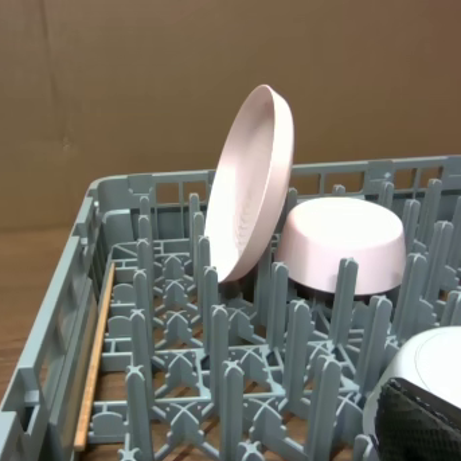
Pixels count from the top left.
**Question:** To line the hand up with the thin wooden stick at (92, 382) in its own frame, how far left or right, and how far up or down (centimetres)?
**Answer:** left: 5.6 cm and down: 15.7 cm

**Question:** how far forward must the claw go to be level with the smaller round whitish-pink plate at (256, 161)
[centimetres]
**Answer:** 34.3 cm

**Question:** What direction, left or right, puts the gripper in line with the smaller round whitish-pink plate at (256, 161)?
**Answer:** right

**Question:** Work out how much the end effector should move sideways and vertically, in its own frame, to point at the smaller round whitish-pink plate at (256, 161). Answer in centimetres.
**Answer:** right: 8.4 cm and down: 3.5 cm

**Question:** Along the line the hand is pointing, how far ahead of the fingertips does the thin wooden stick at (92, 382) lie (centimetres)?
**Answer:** 17.6 cm

